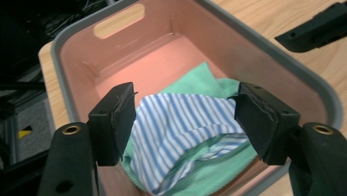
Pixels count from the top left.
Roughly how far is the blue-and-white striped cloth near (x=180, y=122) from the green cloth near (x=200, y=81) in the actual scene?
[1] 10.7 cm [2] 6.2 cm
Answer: [2] 6.2 cm
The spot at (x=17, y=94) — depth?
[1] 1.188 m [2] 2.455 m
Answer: [1] 1.188 m
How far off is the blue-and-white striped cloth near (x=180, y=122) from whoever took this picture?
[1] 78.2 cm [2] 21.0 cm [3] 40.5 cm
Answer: [2] 21.0 cm
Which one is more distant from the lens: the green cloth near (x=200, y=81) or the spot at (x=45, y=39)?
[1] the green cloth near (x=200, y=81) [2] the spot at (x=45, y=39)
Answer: [2] the spot at (x=45, y=39)
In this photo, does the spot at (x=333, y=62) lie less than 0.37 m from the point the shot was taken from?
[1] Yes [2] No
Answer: [1] Yes
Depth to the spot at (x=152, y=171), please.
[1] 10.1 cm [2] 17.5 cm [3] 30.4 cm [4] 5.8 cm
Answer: [2] 17.5 cm
